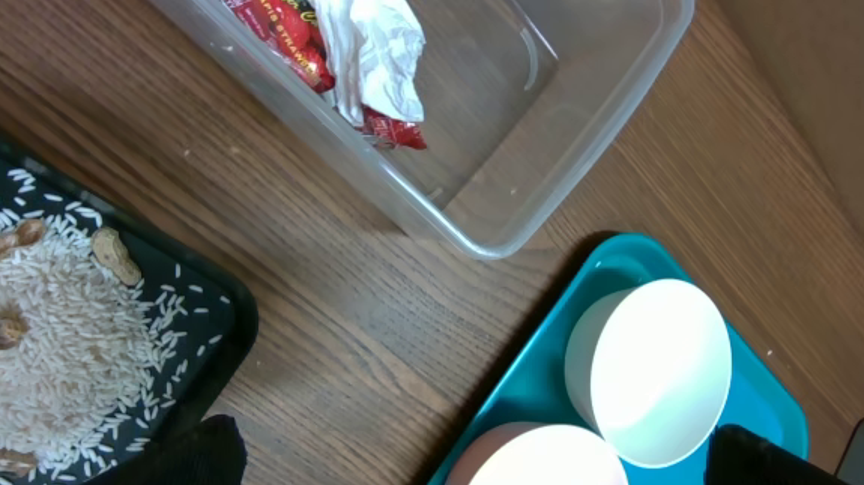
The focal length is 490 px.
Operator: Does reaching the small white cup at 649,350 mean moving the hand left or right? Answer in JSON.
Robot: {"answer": "right"}
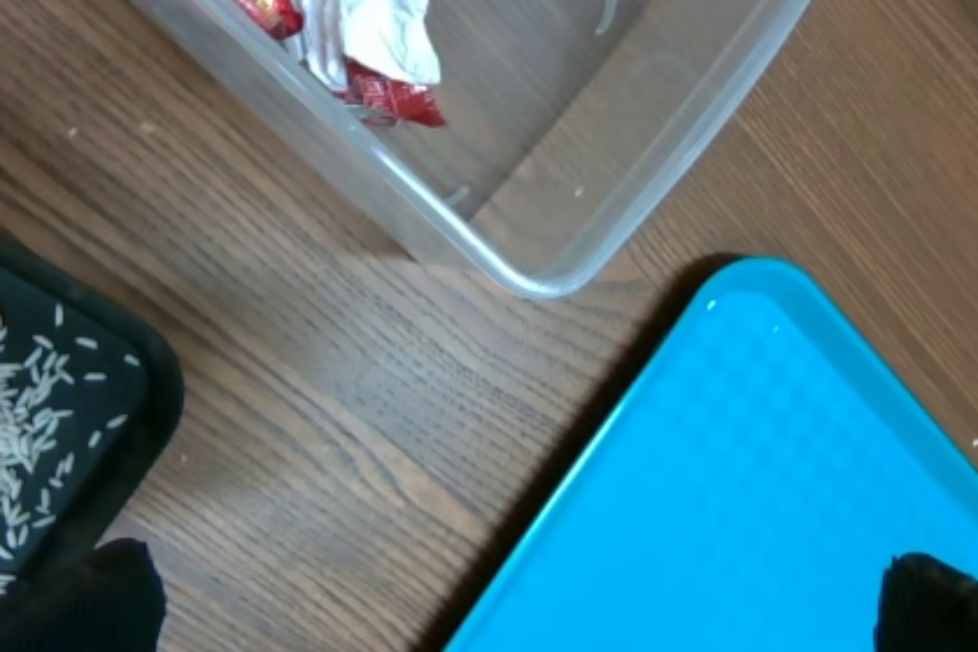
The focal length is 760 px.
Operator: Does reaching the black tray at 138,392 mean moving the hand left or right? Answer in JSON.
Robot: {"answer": "left"}
